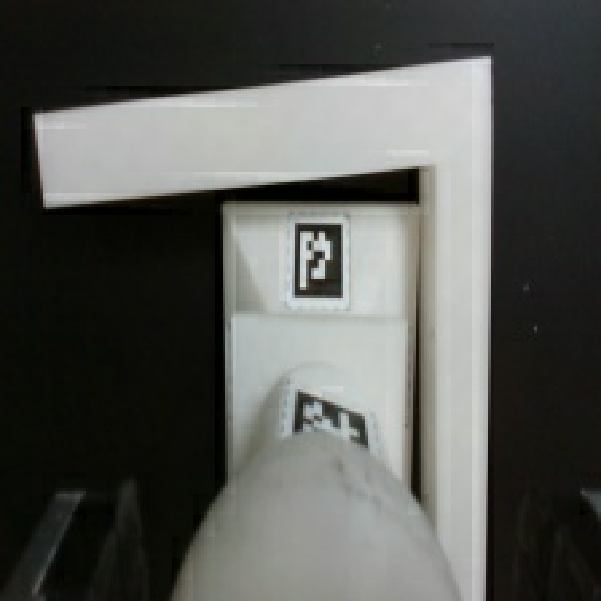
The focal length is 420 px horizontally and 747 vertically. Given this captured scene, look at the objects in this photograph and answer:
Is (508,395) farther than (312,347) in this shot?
Yes

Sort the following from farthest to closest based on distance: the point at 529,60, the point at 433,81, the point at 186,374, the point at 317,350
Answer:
the point at 186,374
the point at 529,60
the point at 433,81
the point at 317,350

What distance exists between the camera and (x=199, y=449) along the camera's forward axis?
0.206 meters

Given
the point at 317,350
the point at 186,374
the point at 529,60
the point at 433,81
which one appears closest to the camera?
the point at 317,350

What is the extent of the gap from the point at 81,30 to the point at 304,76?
97 millimetres

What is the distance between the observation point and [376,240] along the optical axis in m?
0.174

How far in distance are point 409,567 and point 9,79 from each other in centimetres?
20.6

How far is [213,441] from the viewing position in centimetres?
20.5

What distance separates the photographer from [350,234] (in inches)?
6.87

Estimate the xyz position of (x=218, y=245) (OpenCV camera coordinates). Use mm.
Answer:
(-39, -13, 194)

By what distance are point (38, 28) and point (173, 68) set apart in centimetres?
6.0

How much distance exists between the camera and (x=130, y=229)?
0.194 metres

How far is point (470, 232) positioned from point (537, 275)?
52mm

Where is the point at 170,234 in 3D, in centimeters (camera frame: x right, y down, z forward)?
(-6.1, -1.6, 19.4)

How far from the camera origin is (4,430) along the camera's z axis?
20.9 cm

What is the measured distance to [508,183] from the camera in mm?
185

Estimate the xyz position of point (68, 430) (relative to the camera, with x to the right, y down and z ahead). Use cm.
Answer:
(-11.5, 3.7, 20.8)

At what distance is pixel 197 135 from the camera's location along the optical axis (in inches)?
6.22

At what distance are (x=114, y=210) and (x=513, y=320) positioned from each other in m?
0.183

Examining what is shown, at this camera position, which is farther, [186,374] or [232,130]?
[186,374]

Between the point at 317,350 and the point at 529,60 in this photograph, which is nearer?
the point at 317,350

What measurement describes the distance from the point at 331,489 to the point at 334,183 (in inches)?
4.63

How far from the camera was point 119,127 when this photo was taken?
0.159 meters
